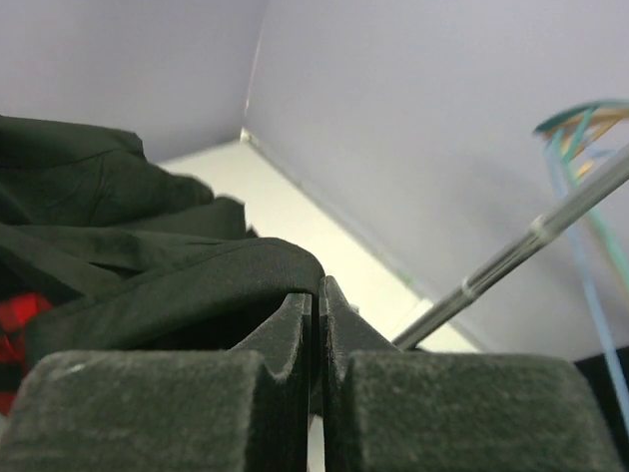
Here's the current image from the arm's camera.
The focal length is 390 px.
What distance separates pixel (176, 138) from the camera?
A. 81.0 cm
B. 41.1 cm
C. 20.9 cm
D. 10.6 cm
Answer: A
From where this photo was taken, how far away is pixel (190, 120)?
A. 80.7 cm
B. 171.8 cm
Answer: A
depth from camera for pixel (401, 58)
A. 61.5 cm
B. 35.4 cm
Answer: A
At what distance from the camera does pixel (85, 103) appear?
A. 62.0 cm
B. 29.9 cm
C. 14.4 cm
D. 6.9 cm
Answer: A
Tell me the distance from the camera to pixel (439, 331).
A. 231.7 cm
B. 126.8 cm
C. 69.4 cm
D. 423.3 cm
Answer: C
Estimate how far pixel (401, 58) lies from pixel (367, 139) in the physical scene.
A. 7.3 cm
B. 14.9 cm
C. 3.6 cm
Answer: B
Let me know whether pixel (367, 139) is farther from the camera than 150 cm.
A. No
B. Yes
Answer: A
